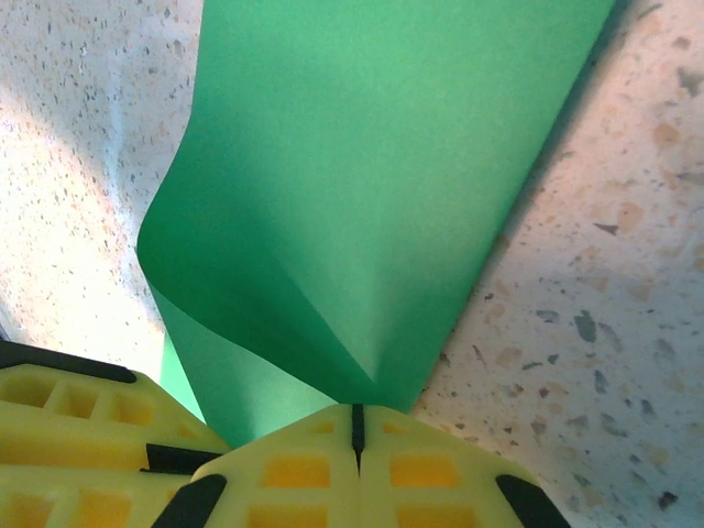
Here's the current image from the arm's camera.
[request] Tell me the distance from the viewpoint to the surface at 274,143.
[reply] 0.101 m or so.
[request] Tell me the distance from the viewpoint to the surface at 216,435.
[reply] 0.113 m or so.
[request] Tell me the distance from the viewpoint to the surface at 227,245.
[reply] 0.121 m or so.
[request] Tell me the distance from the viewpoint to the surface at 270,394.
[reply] 0.114 m or so.
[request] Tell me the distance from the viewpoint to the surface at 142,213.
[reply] 0.156 m or so.
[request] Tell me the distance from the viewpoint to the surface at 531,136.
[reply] 0.067 m or so.
